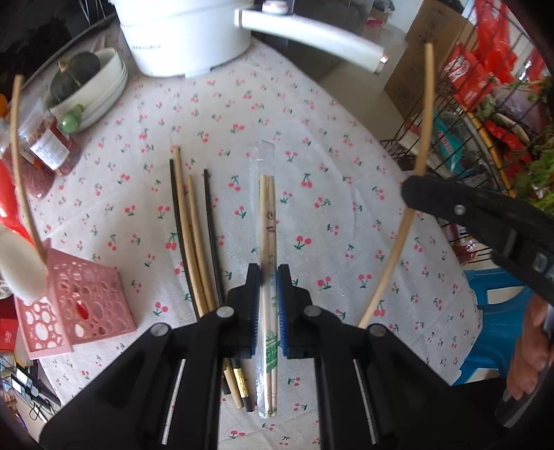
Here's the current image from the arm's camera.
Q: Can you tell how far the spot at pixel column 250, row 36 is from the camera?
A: 267 mm.
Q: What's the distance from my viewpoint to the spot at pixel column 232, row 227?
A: 200 mm.
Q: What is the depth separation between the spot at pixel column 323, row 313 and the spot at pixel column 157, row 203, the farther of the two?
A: 125 mm.
